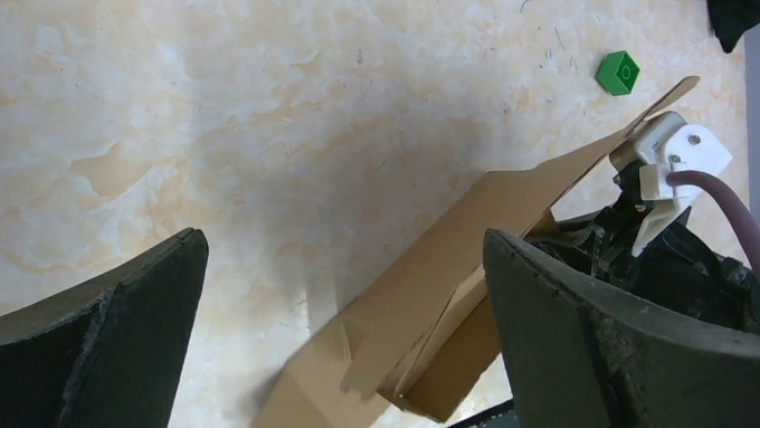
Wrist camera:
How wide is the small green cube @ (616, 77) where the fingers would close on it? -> The small green cube @ (616, 77): about 3.9 centimetres.
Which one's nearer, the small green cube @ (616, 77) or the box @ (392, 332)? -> Should be the box.
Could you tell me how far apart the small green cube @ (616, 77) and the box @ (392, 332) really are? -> Close to 35.5 centimetres.
